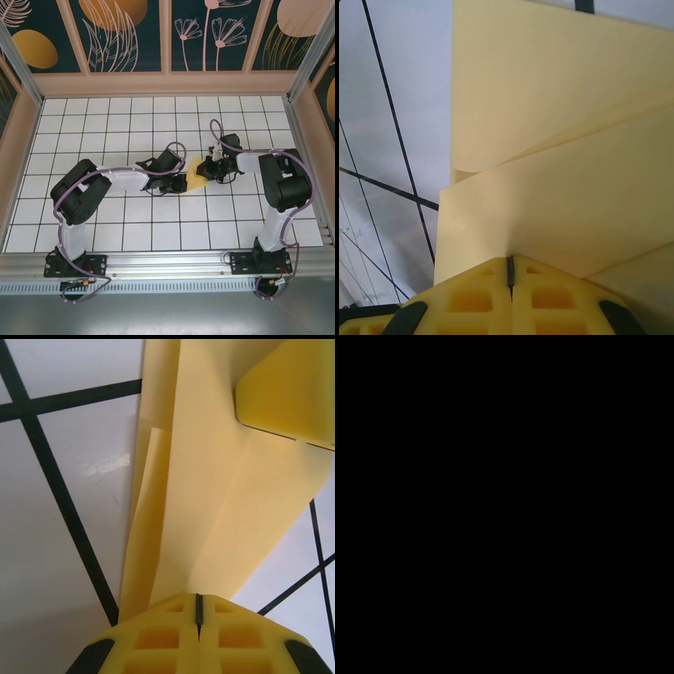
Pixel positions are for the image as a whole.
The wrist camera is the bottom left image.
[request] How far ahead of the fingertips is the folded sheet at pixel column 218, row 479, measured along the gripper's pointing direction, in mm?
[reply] 25
